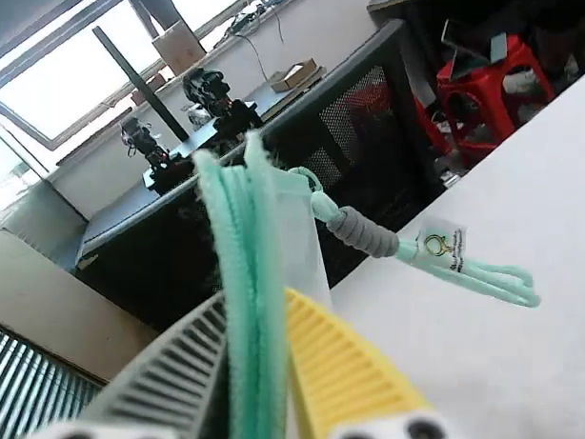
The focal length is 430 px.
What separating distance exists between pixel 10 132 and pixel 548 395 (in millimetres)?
2146

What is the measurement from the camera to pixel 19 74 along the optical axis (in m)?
1.802

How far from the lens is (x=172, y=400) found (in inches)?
3.37

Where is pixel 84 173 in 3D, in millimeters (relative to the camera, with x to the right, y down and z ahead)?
(-886, -195, 1830)

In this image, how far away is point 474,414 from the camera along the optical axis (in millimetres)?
298

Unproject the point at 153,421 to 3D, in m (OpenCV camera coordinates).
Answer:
(-0.026, 0.038, 0.081)

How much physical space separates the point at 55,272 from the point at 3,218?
9.75 inches

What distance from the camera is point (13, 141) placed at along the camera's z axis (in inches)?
72.87

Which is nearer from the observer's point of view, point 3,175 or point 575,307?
point 575,307

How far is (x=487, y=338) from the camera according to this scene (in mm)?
339

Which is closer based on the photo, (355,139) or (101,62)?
(355,139)

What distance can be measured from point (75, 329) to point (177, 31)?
4.570 feet

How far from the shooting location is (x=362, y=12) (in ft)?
7.230

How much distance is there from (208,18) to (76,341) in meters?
1.719

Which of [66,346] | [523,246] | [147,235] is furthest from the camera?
[66,346]

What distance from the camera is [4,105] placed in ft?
5.954

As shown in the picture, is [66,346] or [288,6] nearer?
[66,346]

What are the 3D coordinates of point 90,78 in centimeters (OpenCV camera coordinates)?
(-89.5, -62.3, 190.1)

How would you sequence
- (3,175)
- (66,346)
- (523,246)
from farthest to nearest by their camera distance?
1. (3,175)
2. (66,346)
3. (523,246)

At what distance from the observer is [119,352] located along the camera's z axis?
3.977 ft

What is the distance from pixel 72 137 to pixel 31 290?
3.334ft

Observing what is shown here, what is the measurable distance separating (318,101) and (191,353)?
0.451 metres

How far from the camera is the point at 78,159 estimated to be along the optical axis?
1.820 m
